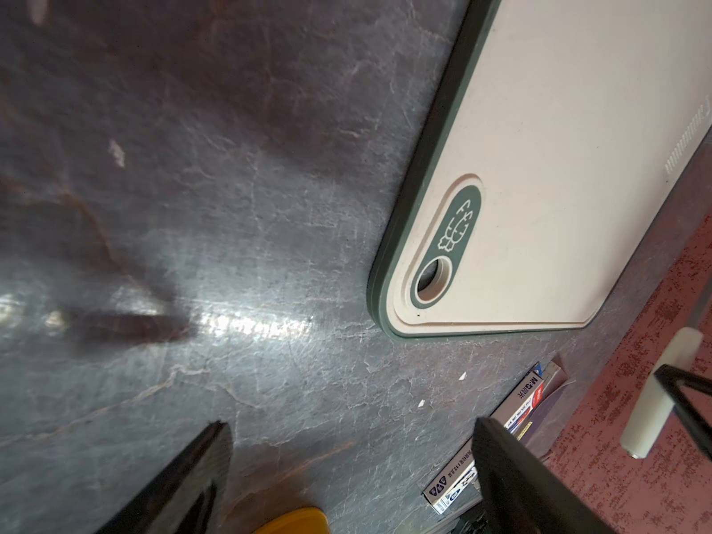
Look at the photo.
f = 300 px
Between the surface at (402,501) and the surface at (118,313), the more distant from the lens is the surface at (402,501).
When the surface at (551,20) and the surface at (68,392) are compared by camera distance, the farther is the surface at (551,20).
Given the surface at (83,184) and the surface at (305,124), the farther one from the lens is the surface at (305,124).
